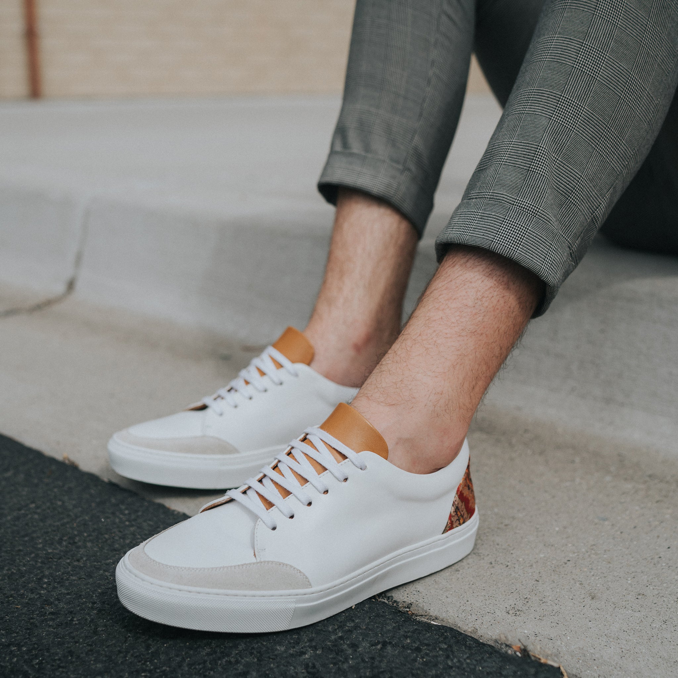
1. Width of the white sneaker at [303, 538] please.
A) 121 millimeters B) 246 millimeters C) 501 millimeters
A
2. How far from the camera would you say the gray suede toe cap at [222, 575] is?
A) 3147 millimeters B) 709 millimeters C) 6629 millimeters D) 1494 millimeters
B
